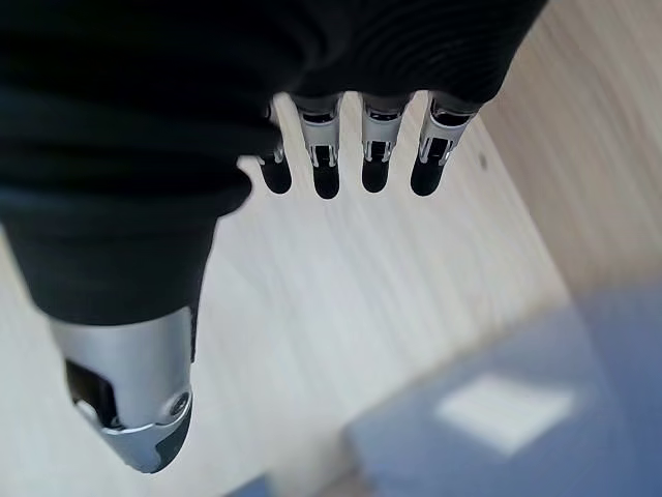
### Need depth of the point at (178,196) from the camera. Give it in inches. Answer in a sentence.
The depth of the point at (178,196) is 2.0 inches.

### Which is nearest the camera out of the point at (374,179) and the point at (29,481)? Answer in a sentence.
Measured from the camera, the closer of the point at (374,179) and the point at (29,481) is the point at (374,179).

### What's the range from the camera to the point at (175,343) (inches)? Answer in a sentence.
Looking through the camera, the point at (175,343) is about 2.5 inches away.

